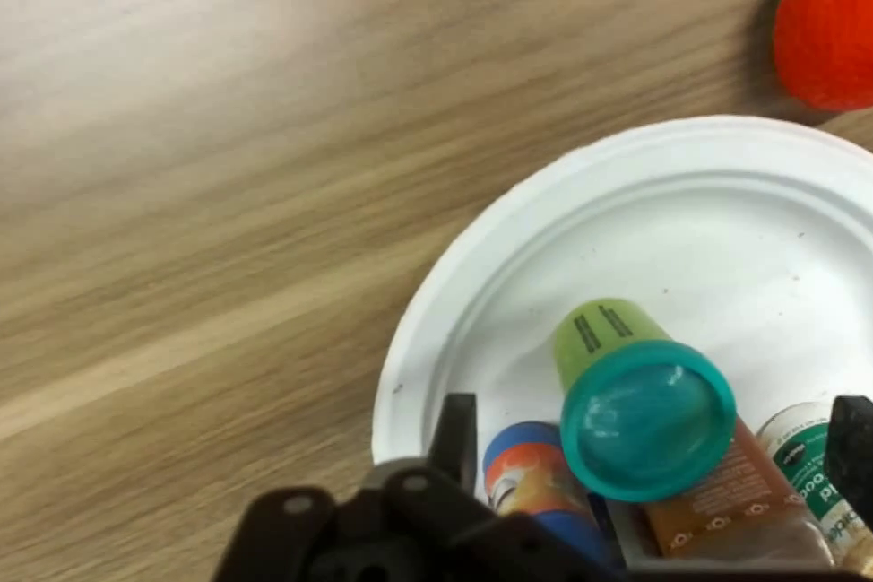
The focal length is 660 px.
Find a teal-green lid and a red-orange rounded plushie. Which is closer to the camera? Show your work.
Teal-green lid: pixel (649, 402), depth ≈ 18.5 cm
Red-orange rounded plushie: pixel (860, 47), depth ≈ 16.3 cm
Depths: 16.3 < 18.5
Closer: red-orange rounded plushie
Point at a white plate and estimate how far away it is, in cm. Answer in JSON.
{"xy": [732, 221], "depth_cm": 22.1}
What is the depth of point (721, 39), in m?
0.20
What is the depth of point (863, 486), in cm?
14.3
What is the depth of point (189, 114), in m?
0.19
